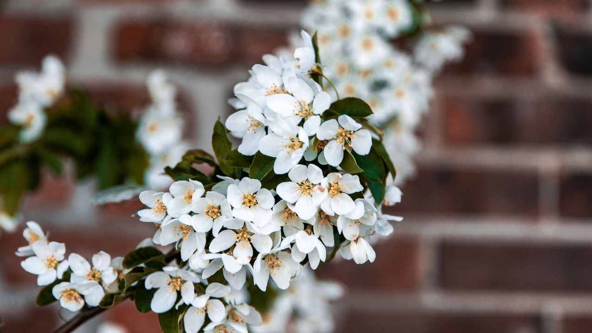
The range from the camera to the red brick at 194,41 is 97.0 cm.
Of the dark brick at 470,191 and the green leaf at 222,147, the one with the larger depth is the dark brick.
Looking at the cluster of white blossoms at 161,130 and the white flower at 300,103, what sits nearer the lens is the white flower.
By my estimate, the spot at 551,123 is 99.1 cm from the camera.
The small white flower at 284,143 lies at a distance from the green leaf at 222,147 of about 4.8 cm.
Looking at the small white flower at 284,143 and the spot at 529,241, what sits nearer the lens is the small white flower at 284,143.
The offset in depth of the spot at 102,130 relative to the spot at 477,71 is -27.3 cm.
